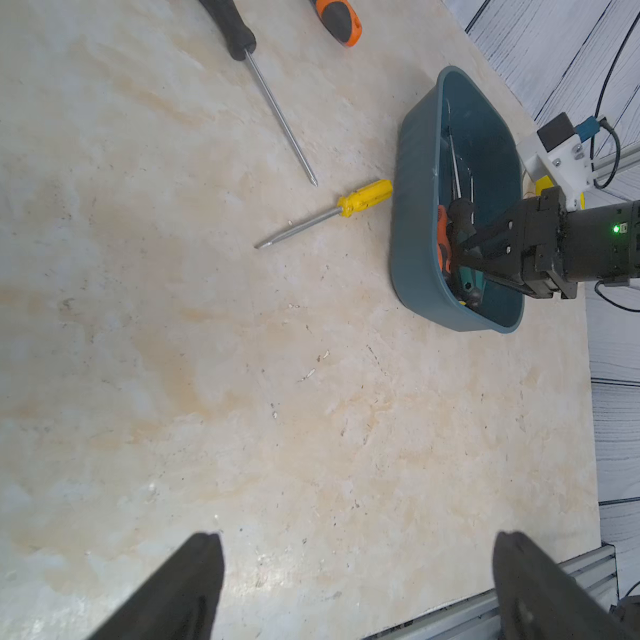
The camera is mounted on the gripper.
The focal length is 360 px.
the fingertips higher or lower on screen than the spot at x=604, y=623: higher
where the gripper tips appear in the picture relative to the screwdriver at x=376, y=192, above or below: below
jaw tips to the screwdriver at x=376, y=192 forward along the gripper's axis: 0.29 meters
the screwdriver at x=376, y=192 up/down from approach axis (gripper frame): 0.05 meters up
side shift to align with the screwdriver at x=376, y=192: 0.03 meters right
